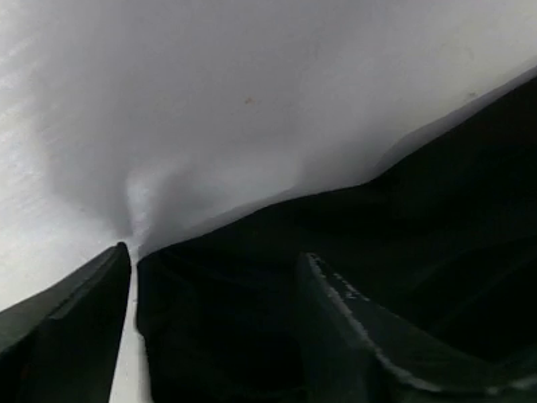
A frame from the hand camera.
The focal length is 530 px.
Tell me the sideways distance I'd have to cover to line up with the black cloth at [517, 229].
10 cm right
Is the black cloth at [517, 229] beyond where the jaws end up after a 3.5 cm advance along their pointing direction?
No
